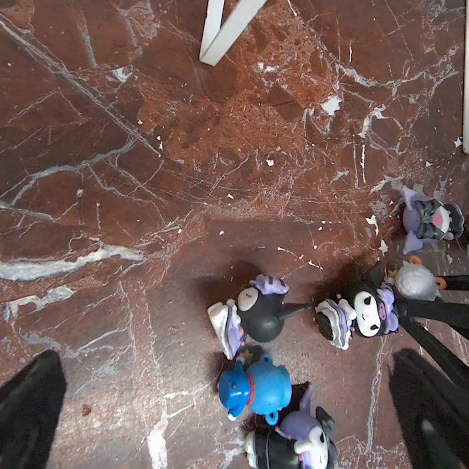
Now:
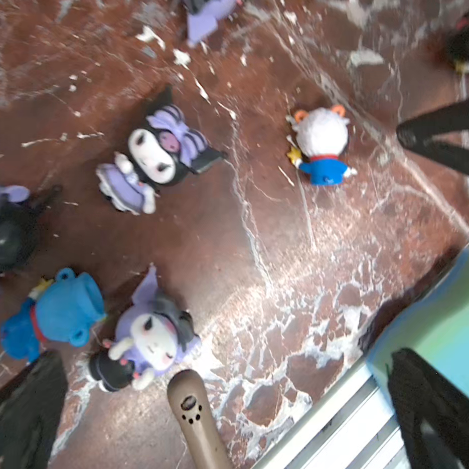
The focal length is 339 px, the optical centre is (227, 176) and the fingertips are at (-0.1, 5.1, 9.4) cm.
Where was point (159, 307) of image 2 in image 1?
[325, 428]
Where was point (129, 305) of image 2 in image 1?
[296, 408]
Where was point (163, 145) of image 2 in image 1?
[379, 312]
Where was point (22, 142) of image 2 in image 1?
[279, 246]
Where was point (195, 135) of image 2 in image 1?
[394, 314]
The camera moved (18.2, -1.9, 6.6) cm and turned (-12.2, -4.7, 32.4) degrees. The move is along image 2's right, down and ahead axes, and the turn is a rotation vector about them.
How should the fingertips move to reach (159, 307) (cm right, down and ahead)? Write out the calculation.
In image 1: (325, 428)
Lens distortion: small
With the camera's turn undone = (325, 428) rotated by (12.2, 4.7, -32.4) degrees = (438, 252)
Disparity in x = 438 - 159 = 279 px
Pixels from centre = 438 - 227 = 211 px
Depth = (focal length * move right - pixels from centre * move ahead) / disparity = (339 * 18.2 - 211 * 6.6) / 279 = (6169.8 - 1392.6) / 279 = 4777.2 / 279 = 17.1 cm
Right of the camera: about -3.4 cm
Down from the camera: about 6.2 cm
Offset = (right, down, depth) - fingertips = (-3.4, 6.2, 17.1) - (-0.1, 5.1, 9.4) = (-3.3, 1.1, 7.7) cm
Between the fingers? no
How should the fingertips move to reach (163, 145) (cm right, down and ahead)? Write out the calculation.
In image 1: (379, 312)
Lens distortion: small
With the camera's turn undone = (379, 312) rotated by (12.2, 4.7, -32.4) degrees = (438, 132)
Disparity in x = 438 - 163 = 275 px
Pixels from centre = 438 - 227 = 211 px
Depth = (focal length * move right - pixels from centre * move ahead) / disparity = (339 * 18.2 - 211 * 6.6) / 275 = (6169.8 - 1392.6) / 275 = 4777.2 / 275 = 17.4 cm
Right of the camera = (x - centre x) * depth / focal length = (163 - 227) * 17.4 / 339 = -3.3 cm
Down from the camera = (y - centre y) * depth / focal length = (145 - 176) * 17.4 / 339 = -1.6 cm
Offset = (right, down, depth) - fingertips = (-3.3, -1.6, 17.4) - (-0.1, 5.1, 9.4) = (-3.2, -6.7, 8.0) cm
Between the fingers? no
